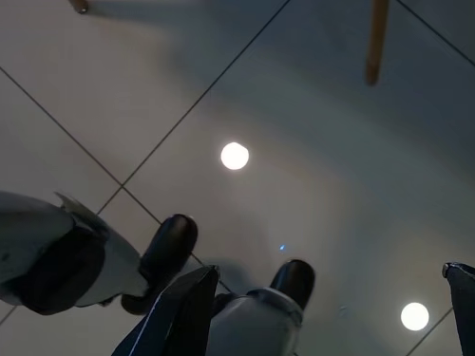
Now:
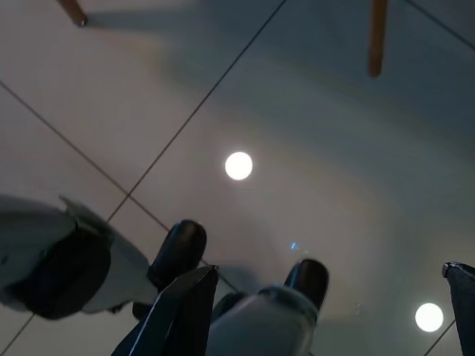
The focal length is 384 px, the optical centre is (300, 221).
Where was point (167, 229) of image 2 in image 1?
[159, 222]
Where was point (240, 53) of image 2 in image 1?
[241, 51]
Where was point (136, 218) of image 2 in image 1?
[129, 209]
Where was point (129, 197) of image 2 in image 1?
[123, 188]
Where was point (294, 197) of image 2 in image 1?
[286, 198]
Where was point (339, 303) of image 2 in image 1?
[324, 303]
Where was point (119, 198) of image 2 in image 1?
[112, 189]
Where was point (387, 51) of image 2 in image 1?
[385, 59]
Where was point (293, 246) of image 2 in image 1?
[281, 247]
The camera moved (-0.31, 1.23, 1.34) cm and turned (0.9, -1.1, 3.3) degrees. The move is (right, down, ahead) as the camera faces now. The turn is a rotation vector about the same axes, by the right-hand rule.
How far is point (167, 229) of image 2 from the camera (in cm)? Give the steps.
Match in image 1: (159, 222)
Lens distortion: small
Corrected for the turn = (159, 222) rotated by (-0.9, 1.1, -3.3) degrees = (168, 236)
Disparity in y = 236 - 229 = 7 px, too small to triangulate
Depth by eye: about 68.6 cm
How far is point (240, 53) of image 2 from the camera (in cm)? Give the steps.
Match in image 1: (241, 51)
Lens distortion: small
Corrected for the turn = (241, 51) rotated by (-0.9, 1.1, -3.3) degrees = (239, 62)
Disparity in y = 62 - 53 = 9 px, too small to triangulate
Depth by eye: about 71.5 cm
